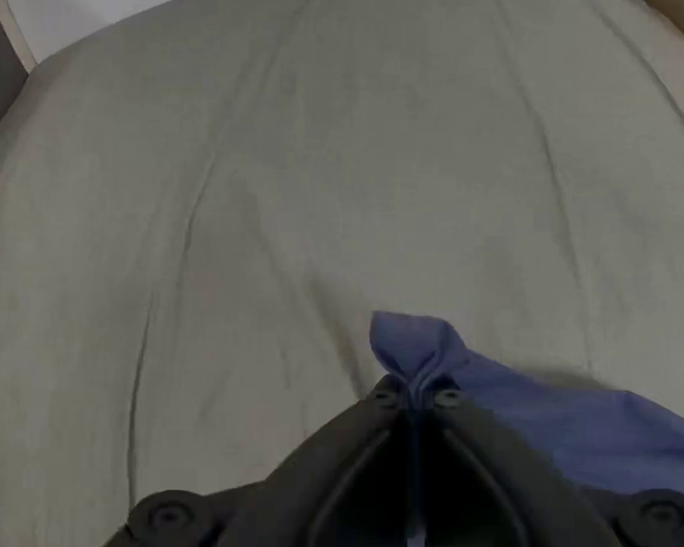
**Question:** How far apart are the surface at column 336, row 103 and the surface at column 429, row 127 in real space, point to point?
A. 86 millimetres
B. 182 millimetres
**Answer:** A. 86 millimetres

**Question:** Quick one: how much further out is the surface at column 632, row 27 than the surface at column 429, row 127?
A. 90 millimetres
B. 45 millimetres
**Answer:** A. 90 millimetres

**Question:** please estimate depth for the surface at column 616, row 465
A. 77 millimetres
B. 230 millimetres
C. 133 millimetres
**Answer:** C. 133 millimetres

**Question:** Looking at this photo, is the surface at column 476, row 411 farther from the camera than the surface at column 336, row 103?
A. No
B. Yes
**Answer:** A. No

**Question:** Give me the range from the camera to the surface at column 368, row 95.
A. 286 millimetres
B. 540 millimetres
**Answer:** A. 286 millimetres

